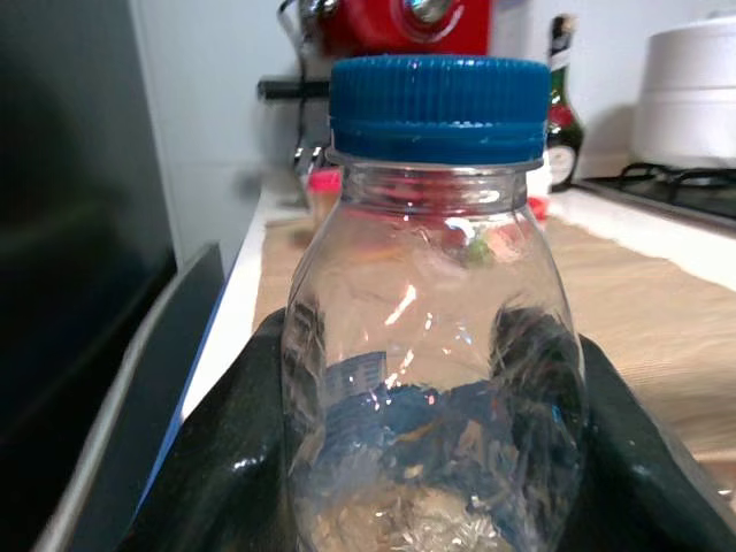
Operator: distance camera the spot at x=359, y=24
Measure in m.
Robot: 0.507 m
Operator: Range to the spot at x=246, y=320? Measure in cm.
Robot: 29.2 cm
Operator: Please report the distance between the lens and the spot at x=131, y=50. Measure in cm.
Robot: 60.9 cm
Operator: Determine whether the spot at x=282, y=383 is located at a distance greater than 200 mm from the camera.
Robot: Nope
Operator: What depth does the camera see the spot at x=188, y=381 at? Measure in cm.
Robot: 23.7 cm
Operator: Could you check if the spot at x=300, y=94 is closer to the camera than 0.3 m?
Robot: Nope
